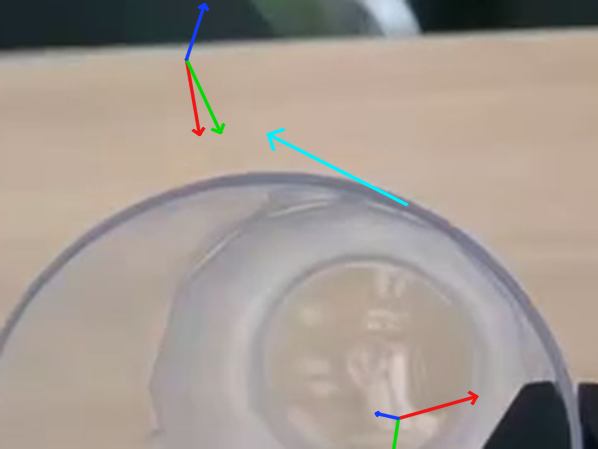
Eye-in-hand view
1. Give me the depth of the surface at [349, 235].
17.5 cm
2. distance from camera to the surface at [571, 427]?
8.5 cm
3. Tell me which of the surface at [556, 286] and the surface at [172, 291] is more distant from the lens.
The surface at [556, 286]
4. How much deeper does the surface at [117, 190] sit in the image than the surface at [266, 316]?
10.7 cm
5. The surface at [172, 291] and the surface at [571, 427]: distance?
11.1 cm
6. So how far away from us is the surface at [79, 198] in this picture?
28.6 cm
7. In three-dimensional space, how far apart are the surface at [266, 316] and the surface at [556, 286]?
10.6 cm
